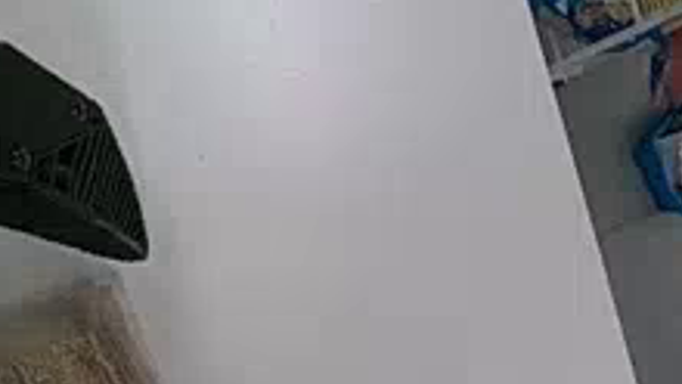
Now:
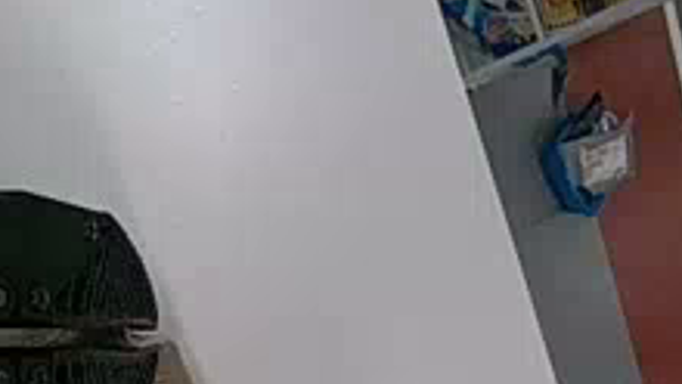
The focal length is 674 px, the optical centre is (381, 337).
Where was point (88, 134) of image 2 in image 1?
[102, 43]
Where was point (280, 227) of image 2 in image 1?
[316, 162]
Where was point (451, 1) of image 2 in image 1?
out of view
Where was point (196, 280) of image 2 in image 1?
[217, 211]
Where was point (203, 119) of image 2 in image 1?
[233, 36]
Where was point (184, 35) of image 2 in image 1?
out of view
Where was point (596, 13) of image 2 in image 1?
out of view
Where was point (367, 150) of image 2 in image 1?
[421, 85]
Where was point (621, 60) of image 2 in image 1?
out of view
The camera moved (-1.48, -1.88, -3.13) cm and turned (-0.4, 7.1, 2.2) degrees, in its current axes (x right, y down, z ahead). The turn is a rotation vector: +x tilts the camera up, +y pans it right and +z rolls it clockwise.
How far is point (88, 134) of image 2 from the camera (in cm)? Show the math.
Match in image 1: (102, 43)
Lens distortion: small
Corrected for the turn = (102, 43) rotated by (0.4, -7.1, -2.2) degrees = (-15, 32)
Disparity in x = -15 - 88 = -103 px
Pixels from centre = -15 - 381 = -396 px
Depth = (focal length · move right - pixels from centre · move ahead) / disparity = (674 · (-1.48) - (-396) · (-3.13)) / (-103) = (-997.52 - 1239.48) / (-103) = -2237 / (-103) = 21.7 cm
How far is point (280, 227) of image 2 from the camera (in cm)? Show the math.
Match in image 1: (316, 162)
Lens distortion: small
Corrected for the turn = (316, 162) rotated by (0.4, -7.1, -2.2) degrees = (223, 158)
Disparity in y = 158 - 227 = -69 px
Pixels from centre = 158 - 337 = -179 px
Depth = (focal length · move down - pixels from centre · move ahead) / disparity = (674 · (-1.88) - (-179) · (-3.13)) / (-69) = (-1267.12 - 560.27) / (-69) = -1827.39 / (-69) = 26.5 cm
